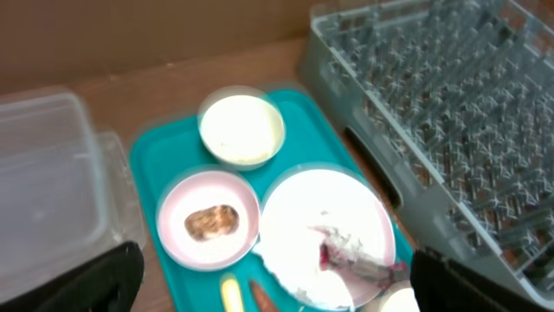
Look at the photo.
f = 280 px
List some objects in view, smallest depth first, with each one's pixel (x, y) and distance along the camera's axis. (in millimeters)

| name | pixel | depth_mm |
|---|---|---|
| yellow marker | [230, 291] | 336 |
| clear plastic bin | [63, 205] | 352 |
| brown food piece | [214, 222] | 354 |
| pink plate | [202, 190] | 358 |
| crumpled plastic wrapper | [340, 249] | 384 |
| pink plate | [295, 199] | 406 |
| teal tray | [163, 153] | 414 |
| pale yellow bowl | [239, 126] | 431 |
| gray dish rack | [453, 100] | 535 |

